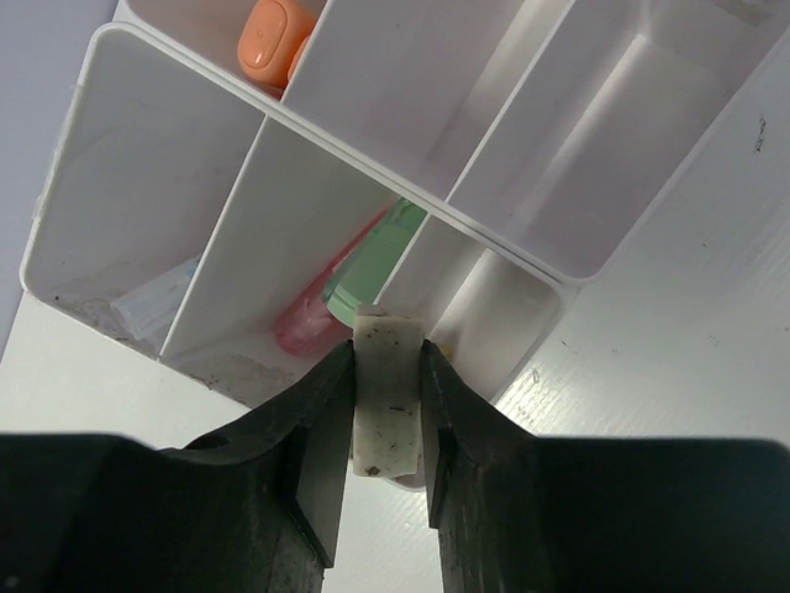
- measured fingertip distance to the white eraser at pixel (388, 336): 0.02 m.
